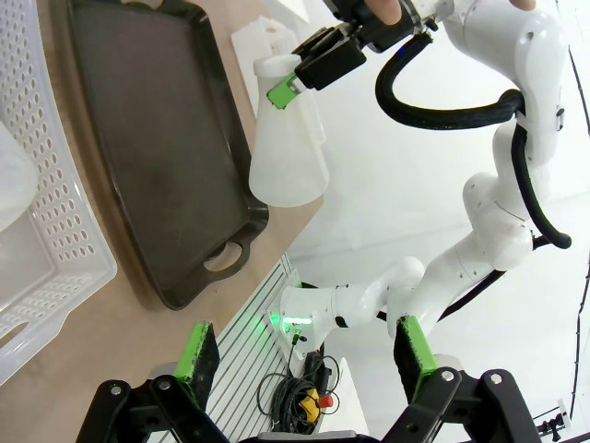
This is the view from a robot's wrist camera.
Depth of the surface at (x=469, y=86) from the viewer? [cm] Around 100.3 cm.
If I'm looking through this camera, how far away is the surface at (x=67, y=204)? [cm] Roughly 20.0 cm from the viewpoint.
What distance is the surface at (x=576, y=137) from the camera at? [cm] 90.8 cm.
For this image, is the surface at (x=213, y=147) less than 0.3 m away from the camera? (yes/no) No
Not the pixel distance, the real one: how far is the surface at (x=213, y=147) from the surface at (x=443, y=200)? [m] About 1.021 m apart.
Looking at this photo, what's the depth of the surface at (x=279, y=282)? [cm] About 96.2 cm from the camera.
